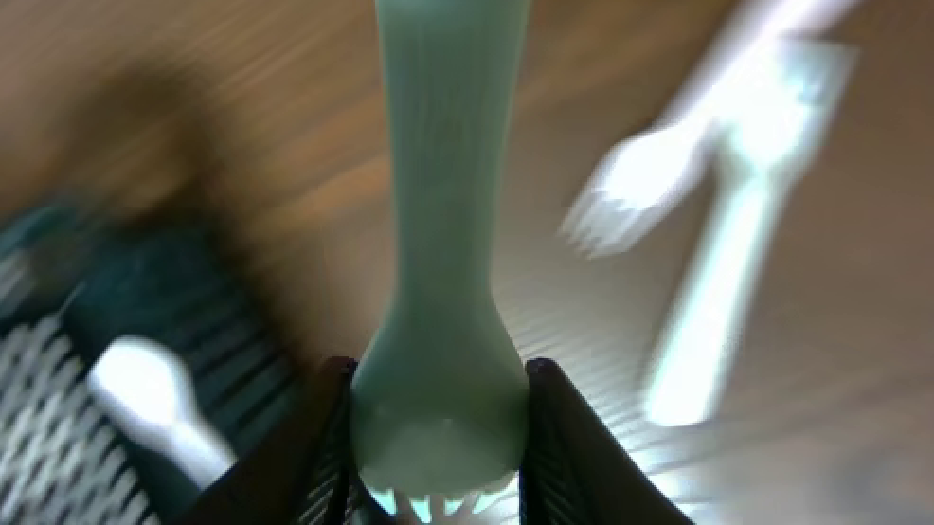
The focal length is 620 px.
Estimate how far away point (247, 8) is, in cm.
29.2
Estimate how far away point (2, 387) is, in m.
0.28
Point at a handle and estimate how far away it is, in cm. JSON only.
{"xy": [698, 343], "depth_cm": 25.4}
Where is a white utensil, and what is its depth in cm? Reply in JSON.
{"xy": [139, 380], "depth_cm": 30.4}
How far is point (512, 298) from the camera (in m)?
0.27
